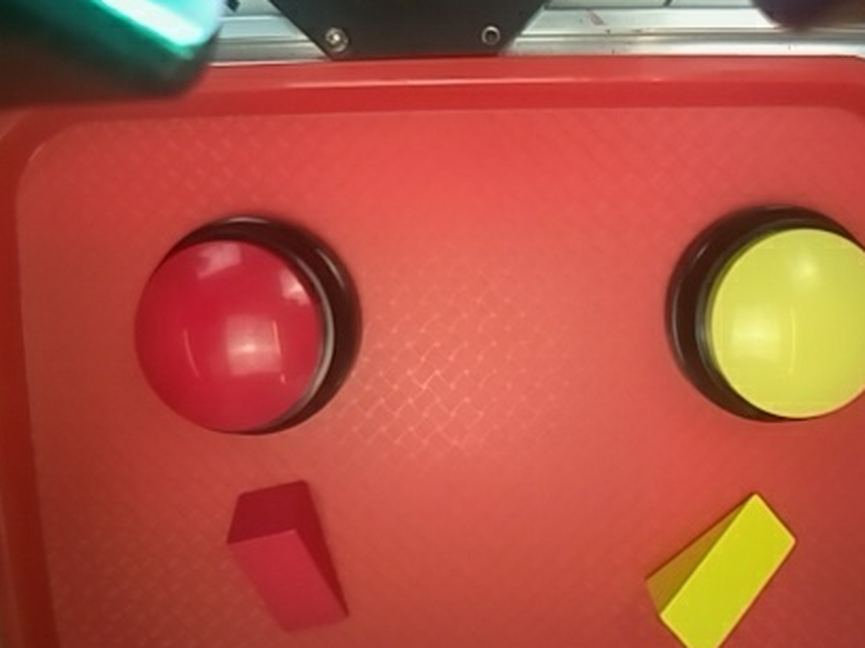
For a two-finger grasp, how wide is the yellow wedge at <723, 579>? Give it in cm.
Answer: 3.4
